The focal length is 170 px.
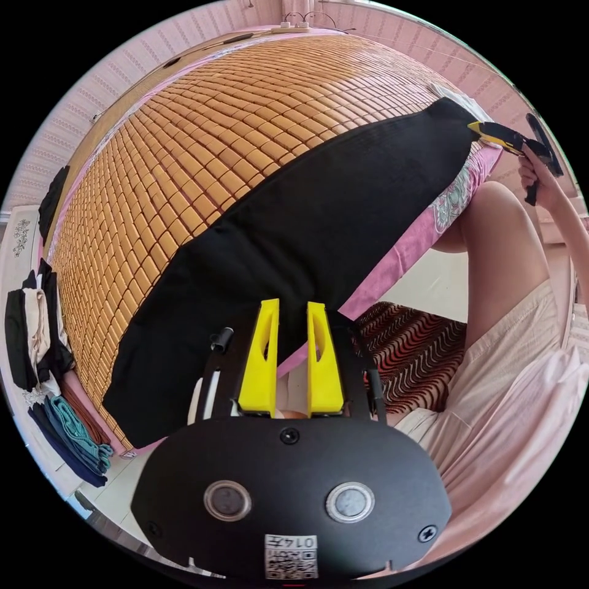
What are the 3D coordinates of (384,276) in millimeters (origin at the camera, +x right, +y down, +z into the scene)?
(124, -34, 221)

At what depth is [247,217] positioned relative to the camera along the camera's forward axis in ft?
0.611

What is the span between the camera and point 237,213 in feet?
0.615

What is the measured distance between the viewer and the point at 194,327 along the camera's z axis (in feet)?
0.644

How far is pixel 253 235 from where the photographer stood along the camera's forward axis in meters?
0.186

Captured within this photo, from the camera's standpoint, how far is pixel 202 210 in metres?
0.200

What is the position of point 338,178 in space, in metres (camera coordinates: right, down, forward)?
(0.052, -0.151, 0.178)

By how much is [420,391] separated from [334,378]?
11.88 inches

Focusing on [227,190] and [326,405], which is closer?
[326,405]

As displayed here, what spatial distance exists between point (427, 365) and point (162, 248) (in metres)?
0.506

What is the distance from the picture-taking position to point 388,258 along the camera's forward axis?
0.207 m

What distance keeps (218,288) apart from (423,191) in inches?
12.53

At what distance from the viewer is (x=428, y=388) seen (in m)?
0.234

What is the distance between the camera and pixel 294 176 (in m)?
0.179

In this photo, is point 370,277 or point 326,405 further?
point 370,277

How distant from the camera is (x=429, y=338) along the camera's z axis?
1.043 feet

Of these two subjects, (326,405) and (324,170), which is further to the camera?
(324,170)

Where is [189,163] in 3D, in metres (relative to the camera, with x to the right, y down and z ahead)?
(-0.176, -0.226, 0.196)

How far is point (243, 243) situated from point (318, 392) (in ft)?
0.569

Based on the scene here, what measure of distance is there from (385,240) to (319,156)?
0.139 m

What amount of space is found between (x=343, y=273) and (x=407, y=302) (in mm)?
761
